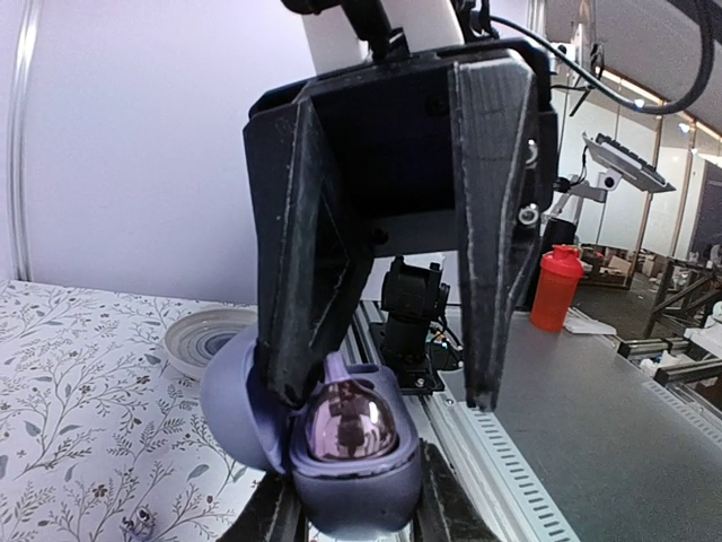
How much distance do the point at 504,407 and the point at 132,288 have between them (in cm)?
69.2

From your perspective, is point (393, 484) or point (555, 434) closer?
point (393, 484)

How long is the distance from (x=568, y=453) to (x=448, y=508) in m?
0.405

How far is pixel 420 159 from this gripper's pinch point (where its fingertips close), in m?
0.089

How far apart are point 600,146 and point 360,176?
2.095 ft

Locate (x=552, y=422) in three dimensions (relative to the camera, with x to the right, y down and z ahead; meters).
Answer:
(0.246, 0.199, 0.418)

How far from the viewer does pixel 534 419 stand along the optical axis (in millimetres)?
424

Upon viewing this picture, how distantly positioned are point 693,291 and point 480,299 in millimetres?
3510

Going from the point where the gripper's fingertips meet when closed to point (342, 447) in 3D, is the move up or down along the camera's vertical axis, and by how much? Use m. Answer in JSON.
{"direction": "up", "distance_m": 0.018}

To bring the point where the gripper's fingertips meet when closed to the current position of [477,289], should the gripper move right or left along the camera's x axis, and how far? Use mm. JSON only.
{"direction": "right", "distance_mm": 21}

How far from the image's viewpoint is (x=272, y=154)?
9.6cm

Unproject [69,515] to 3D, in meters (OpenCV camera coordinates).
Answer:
(-0.233, 0.201, 0.204)

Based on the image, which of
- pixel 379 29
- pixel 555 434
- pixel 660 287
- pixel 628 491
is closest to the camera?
pixel 379 29

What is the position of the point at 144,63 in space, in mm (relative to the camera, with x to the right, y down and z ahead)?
(-387, -367, 561)

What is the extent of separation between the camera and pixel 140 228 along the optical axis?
2.125ft

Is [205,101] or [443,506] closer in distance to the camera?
[443,506]

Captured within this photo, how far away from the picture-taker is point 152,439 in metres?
0.317

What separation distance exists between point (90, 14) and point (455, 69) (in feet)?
2.670

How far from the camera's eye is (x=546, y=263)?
0.701 m

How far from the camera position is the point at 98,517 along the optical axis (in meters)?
0.214

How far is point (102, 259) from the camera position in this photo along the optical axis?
653 mm

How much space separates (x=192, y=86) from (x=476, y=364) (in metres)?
0.698

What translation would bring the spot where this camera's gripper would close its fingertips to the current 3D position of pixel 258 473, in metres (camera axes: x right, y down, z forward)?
(-0.090, 0.137, 0.214)

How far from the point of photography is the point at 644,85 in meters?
3.278

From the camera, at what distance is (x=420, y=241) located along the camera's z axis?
138mm

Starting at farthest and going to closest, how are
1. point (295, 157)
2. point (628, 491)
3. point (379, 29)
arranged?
point (628, 491) → point (379, 29) → point (295, 157)

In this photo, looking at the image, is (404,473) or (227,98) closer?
(404,473)
